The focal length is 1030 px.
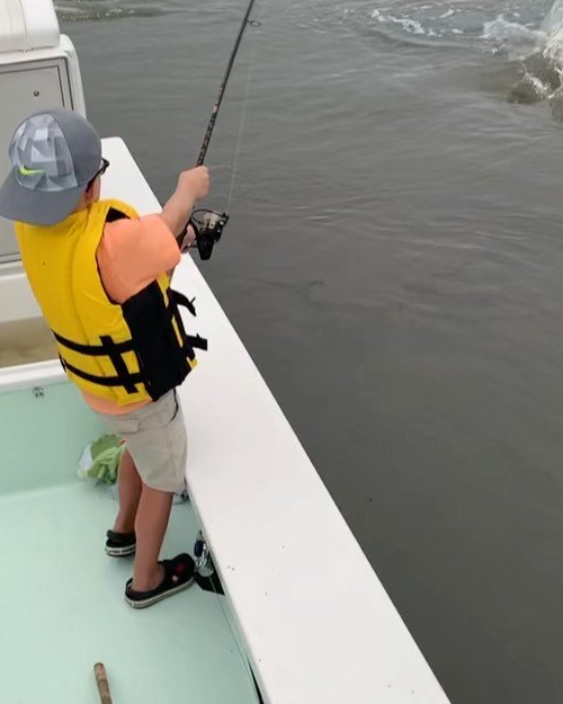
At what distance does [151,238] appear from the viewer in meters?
1.98

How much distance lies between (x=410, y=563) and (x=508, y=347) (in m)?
1.22

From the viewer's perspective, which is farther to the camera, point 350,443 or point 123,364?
point 350,443

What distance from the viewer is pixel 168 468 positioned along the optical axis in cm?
232

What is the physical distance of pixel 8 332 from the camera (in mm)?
3177

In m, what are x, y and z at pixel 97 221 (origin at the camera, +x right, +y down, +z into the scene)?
(-0.36, -0.25, 2.00)

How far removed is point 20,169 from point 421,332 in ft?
8.35

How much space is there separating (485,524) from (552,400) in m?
0.71

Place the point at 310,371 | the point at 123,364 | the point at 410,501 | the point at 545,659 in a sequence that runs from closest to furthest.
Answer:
the point at 123,364 < the point at 545,659 < the point at 410,501 < the point at 310,371

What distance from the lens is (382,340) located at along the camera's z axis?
4.23 metres

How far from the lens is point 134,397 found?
2172 mm

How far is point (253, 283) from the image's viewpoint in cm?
472

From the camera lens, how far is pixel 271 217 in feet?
17.1

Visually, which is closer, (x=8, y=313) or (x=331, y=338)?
(x=8, y=313)

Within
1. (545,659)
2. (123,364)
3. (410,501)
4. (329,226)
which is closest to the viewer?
(123,364)

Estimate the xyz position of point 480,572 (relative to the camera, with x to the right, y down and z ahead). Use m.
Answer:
(0.62, 0.69, 3.19)

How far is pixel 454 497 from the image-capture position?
3466mm

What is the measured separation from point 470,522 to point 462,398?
0.65 m

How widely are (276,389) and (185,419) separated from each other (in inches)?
61.8

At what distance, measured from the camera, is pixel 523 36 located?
23.3ft

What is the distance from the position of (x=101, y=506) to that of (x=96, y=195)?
1.07 metres

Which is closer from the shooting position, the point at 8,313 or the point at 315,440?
the point at 8,313

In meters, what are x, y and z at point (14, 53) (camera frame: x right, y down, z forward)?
(-0.75, -0.84, 2.90)
